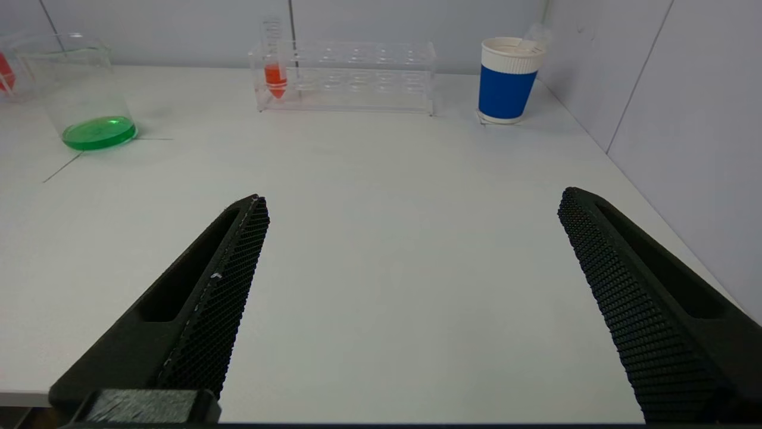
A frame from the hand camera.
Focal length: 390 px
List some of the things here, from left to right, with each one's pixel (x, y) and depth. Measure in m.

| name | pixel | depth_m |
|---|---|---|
| plastic cup with green liquid | [72, 74] | 0.382 |
| tube with red liquid | [275, 78] | 0.506 |
| clear plastic tube rack | [298, 74] | 0.578 |
| blue and white paper cup | [509, 71] | 0.458 |

